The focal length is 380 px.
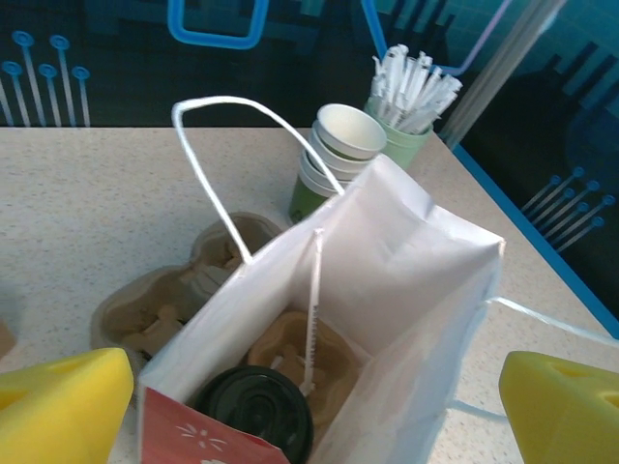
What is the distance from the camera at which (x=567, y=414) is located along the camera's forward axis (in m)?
0.070

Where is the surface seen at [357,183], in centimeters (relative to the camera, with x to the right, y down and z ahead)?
(3.3, -3.3, 25.7)

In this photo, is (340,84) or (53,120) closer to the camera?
(53,120)

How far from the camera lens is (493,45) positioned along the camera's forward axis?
0.769m

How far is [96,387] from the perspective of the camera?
0.081 meters

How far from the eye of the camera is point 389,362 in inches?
12.77

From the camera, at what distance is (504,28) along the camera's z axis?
0.745 m

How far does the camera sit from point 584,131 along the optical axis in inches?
27.31

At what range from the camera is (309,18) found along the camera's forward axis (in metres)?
0.574

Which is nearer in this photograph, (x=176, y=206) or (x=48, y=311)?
(x=48, y=311)

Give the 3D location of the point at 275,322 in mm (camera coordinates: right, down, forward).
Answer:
(-36, 96, 397)

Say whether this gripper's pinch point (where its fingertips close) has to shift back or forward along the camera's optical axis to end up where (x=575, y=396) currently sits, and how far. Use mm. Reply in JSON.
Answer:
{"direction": "back", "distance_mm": 25}

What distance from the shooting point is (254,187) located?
1.940 feet

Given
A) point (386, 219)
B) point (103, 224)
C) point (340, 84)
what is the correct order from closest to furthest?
point (386, 219)
point (103, 224)
point (340, 84)

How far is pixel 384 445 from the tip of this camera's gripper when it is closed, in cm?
14.1

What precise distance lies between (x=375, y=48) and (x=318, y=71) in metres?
0.112

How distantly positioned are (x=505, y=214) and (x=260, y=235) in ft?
1.892

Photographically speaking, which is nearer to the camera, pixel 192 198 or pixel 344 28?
pixel 192 198

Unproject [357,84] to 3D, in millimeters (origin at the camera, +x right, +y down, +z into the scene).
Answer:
(91, -279, 714)

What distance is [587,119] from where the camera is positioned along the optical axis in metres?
0.689

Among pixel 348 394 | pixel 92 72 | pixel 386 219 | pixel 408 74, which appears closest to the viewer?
pixel 386 219

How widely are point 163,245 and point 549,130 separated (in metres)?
0.751

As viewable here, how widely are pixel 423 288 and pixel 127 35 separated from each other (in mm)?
487

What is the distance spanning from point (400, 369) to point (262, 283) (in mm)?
125

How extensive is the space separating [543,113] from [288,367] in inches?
28.11

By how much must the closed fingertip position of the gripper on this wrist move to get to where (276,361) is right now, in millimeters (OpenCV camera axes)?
(-38, 110, 325)

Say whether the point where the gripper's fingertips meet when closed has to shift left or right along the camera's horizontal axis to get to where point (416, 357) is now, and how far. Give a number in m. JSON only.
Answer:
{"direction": "right", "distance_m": 0.072}
